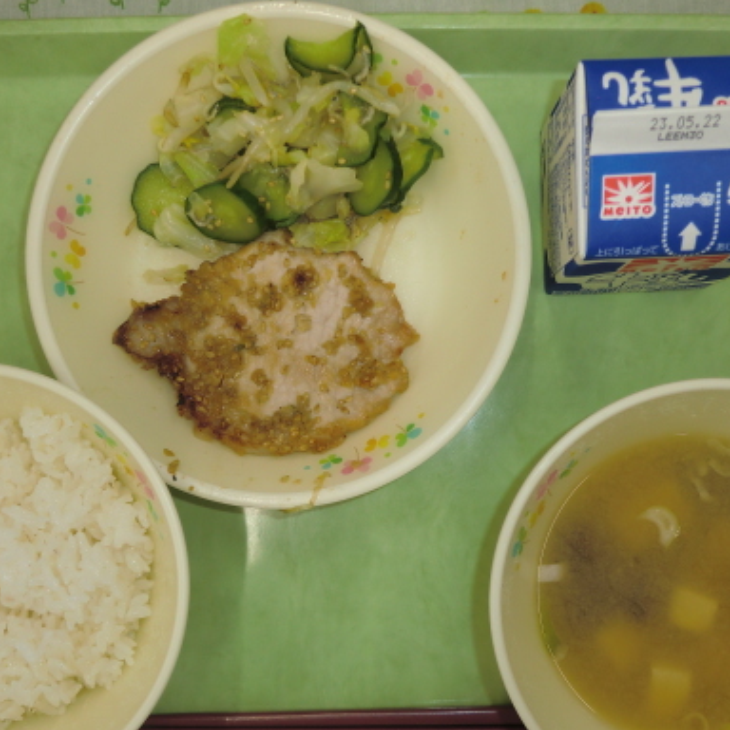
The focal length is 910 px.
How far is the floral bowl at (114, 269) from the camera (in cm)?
31.1
